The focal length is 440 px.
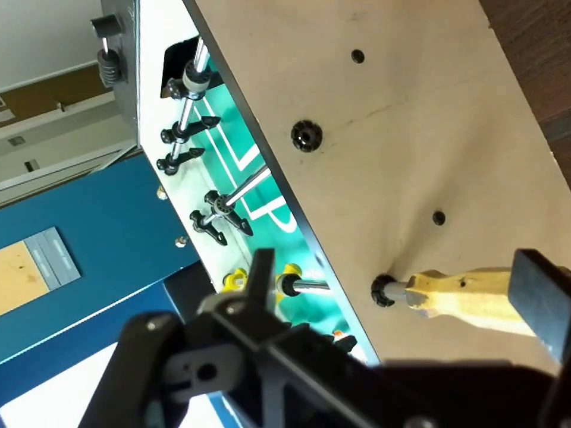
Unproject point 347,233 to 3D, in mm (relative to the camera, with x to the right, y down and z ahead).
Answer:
(53, 17, 372)

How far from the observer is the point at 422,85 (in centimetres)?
42.1

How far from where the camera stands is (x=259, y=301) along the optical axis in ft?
0.41

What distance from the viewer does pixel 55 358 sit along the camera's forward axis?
282.3 centimetres

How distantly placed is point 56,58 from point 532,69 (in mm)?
3268

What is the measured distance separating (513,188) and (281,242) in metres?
0.34

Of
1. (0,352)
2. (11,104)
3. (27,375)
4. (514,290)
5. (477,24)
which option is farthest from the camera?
(11,104)

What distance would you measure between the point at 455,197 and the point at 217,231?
524 mm

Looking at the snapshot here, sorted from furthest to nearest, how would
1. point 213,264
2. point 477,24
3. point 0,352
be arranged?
point 0,352, point 213,264, point 477,24

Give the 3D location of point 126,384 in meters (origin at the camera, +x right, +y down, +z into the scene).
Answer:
(-0.031, 0.034, 0.089)

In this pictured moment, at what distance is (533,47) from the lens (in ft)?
3.31

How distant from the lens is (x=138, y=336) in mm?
104

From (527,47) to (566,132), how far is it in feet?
0.75

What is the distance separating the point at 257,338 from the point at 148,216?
1.89 m

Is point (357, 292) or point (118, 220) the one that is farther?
point (118, 220)

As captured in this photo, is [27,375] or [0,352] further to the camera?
[27,375]

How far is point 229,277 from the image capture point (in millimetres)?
841

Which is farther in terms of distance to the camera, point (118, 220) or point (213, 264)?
point (118, 220)

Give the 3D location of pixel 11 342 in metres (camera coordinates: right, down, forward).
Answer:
(-1.034, 0.485, 1.712)

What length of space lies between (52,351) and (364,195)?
3.01 metres

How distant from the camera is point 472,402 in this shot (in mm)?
83

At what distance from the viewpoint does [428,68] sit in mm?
427

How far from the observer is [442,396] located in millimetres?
84
